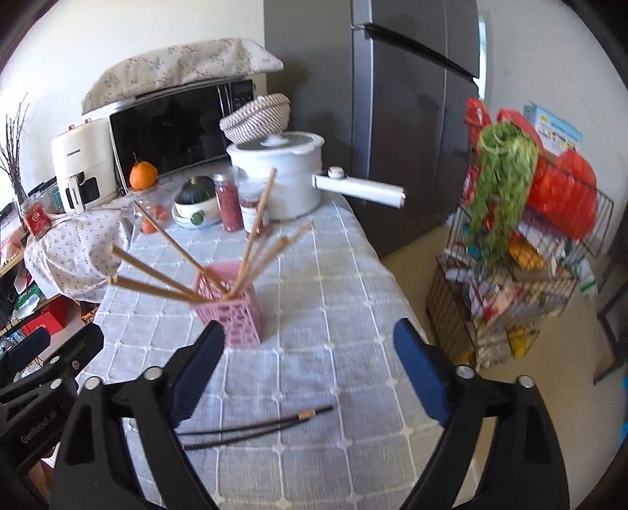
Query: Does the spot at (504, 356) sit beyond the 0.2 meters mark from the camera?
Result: Yep
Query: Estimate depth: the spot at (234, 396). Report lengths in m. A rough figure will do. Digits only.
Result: 0.26
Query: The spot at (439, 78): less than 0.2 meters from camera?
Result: Nope
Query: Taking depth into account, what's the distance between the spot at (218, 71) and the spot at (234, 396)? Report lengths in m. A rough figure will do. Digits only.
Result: 0.77
